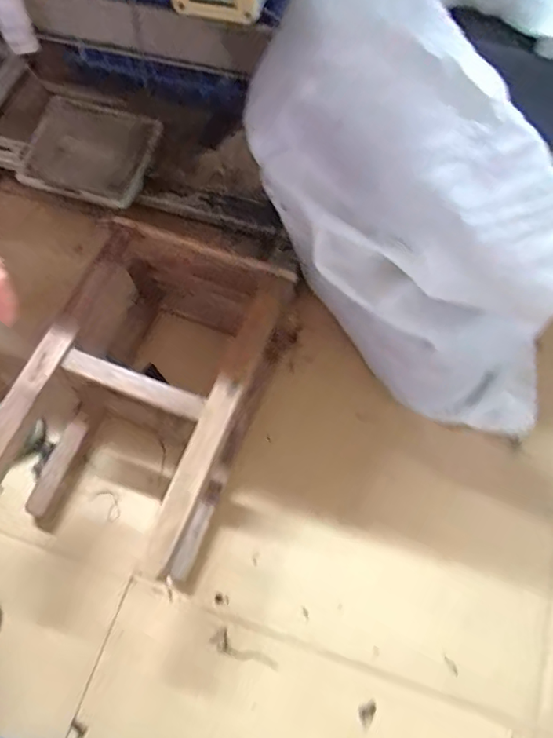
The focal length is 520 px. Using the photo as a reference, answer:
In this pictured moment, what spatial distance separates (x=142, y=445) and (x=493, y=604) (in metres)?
0.58

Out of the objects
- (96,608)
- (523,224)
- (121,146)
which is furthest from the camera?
(121,146)

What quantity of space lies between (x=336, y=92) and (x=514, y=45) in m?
0.22

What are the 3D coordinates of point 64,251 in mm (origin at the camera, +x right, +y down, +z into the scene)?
(-427, -237, 1040)

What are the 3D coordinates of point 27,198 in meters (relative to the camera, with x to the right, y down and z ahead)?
(-0.494, -0.339, 1.022)

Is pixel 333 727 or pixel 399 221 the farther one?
pixel 333 727

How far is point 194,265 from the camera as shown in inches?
31.06

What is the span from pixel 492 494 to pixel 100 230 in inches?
32.94

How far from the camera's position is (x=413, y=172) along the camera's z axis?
54.5cm

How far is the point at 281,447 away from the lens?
93.5 centimetres

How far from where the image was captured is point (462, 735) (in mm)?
697

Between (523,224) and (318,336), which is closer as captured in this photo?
(523,224)

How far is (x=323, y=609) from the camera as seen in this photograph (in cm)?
75.4

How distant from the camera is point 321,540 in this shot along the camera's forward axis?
2.581 ft

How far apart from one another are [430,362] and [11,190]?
0.87 metres

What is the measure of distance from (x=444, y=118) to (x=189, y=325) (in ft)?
1.75

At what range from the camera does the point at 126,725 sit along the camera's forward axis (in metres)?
0.70

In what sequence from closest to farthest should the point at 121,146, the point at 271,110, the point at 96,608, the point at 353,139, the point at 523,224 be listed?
the point at 523,224, the point at 353,139, the point at 271,110, the point at 96,608, the point at 121,146

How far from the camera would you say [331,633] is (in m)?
0.74

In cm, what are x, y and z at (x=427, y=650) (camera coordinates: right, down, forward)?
(21.1, 39.4, 73.4)

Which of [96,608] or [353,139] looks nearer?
[353,139]

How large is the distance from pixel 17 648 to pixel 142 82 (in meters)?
1.09

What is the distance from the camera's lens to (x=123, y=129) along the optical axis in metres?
1.01
